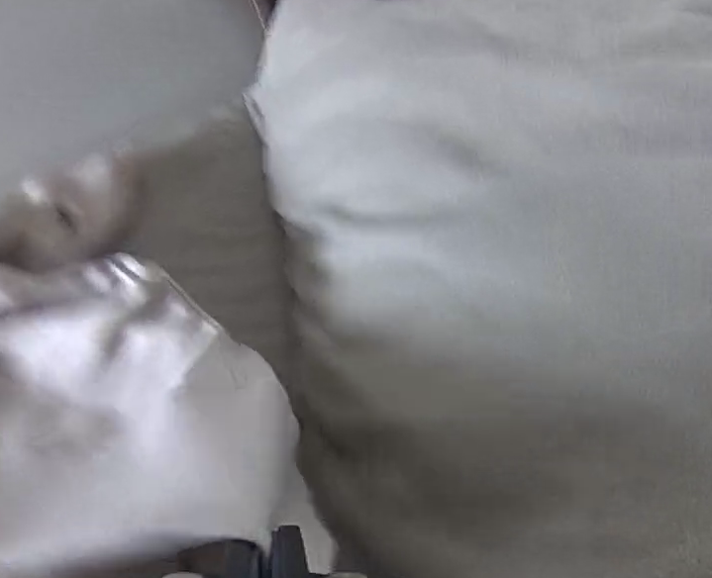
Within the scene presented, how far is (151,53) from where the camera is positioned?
1.724ft

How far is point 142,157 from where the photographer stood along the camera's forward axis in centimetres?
51.7

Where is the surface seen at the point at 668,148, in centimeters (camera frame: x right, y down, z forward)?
(11.7, -5.4, 25.5)

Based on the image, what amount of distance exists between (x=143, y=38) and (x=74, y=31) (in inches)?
2.18

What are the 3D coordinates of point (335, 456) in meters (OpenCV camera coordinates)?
(-0.008, 0.065, 0.281)

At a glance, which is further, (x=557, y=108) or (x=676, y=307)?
(x=557, y=108)

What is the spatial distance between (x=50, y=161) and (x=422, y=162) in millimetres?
348

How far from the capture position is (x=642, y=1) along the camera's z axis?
319 mm

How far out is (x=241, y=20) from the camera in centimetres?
52.3

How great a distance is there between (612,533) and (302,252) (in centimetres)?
23.9

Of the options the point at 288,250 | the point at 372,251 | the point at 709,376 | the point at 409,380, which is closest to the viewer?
the point at 709,376

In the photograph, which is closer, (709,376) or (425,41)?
(709,376)

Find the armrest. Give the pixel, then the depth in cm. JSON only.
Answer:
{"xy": [604, 202], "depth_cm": 25.5}

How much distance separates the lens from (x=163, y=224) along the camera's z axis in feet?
1.462

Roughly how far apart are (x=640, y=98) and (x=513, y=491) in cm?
16.7

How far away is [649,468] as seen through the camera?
0.189m

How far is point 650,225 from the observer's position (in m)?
0.239

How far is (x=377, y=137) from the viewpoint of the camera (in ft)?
1.193
